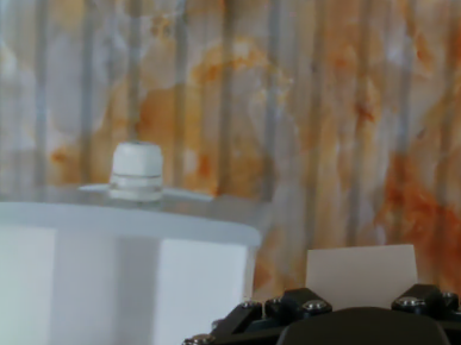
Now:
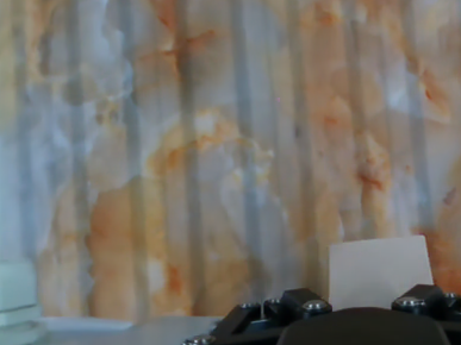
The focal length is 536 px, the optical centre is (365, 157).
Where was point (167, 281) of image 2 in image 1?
[198, 166]
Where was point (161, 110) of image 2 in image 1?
[206, 32]
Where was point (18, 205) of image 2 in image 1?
[80, 91]
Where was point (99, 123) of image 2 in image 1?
[153, 34]
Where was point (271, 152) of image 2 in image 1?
[291, 80]
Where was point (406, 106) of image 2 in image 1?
[400, 61]
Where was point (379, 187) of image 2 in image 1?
[370, 119]
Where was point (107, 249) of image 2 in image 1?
[153, 136]
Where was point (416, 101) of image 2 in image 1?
[408, 58]
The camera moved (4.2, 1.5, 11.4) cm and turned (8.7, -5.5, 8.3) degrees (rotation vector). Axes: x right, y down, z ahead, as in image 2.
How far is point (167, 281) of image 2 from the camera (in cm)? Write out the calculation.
Same point in image 1: (198, 166)
Lens distortion: small
Corrected for the turn = (198, 166) rotated by (-8.7, 5.5, -8.3) degrees = (259, 267)
Shift in x = 259 − 167 = 92 px
Pixels from centre = 259 − 365 = -106 px
Depth = (focal length × move right − pixels from centre × move ahead) / shift = (536 × 4.2 − (-106) × 11.4) / 92 = (2251.2 − (-1208.4)) / 92 = 3459.6 / 92 = 37.6 cm
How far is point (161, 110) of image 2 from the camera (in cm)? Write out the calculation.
Same point in image 1: (206, 32)
Lens distortion: small
Corrected for the turn = (206, 32) rotated by (-8.7, 5.5, -8.3) degrees = (253, 137)
Shift in x = 253 − 161 = 92 px
Pixels from centre = 253 − 365 = -112 px
Depth = (focal length × move right − pixels from centre × move ahead) / shift = (536 × 4.2 − (-112) × 11.4) / 92 = (2251.2 − (-1276.8)) / 92 = 3528 / 92 = 38.3 cm
